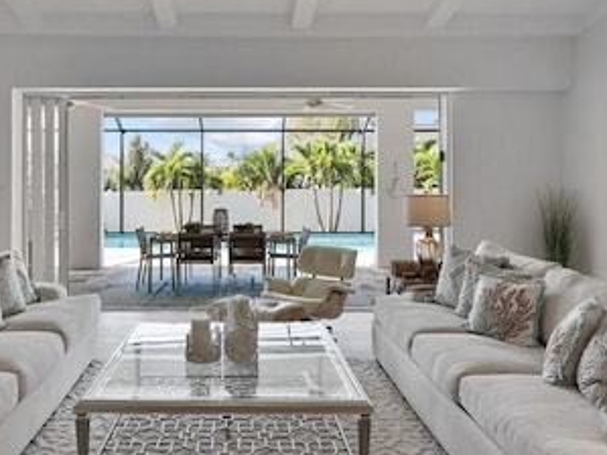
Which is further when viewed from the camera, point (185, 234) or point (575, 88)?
point (185, 234)

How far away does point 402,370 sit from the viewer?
4.33 metres

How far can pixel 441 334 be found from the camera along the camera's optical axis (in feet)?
13.7

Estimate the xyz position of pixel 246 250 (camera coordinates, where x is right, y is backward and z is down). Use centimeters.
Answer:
(-70, -851, 27)

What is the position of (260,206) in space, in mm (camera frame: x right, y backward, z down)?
(-816, -13056, -409)

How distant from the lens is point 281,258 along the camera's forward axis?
10.1 m

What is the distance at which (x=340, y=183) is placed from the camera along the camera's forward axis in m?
13.0

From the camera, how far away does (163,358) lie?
3.64 meters

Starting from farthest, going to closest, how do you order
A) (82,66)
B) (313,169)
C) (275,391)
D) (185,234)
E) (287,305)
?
(313,169) > (185,234) > (82,66) > (287,305) > (275,391)

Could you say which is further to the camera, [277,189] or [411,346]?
[277,189]

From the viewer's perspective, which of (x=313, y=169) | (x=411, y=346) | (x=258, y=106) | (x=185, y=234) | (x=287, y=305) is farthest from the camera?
(x=313, y=169)

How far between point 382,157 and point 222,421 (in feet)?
23.8

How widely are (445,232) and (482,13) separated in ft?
7.50

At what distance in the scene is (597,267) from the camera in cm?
681

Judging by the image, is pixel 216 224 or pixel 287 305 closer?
pixel 287 305

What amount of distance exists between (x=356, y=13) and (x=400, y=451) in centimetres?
446

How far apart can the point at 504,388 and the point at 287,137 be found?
33.2ft

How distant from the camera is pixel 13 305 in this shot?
4.32 meters

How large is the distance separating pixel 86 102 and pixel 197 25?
10.5ft

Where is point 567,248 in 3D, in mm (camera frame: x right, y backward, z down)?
(2538, -7146, 189)

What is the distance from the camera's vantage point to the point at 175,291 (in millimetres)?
8389

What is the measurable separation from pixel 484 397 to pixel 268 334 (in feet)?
5.05

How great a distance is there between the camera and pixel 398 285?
6410mm
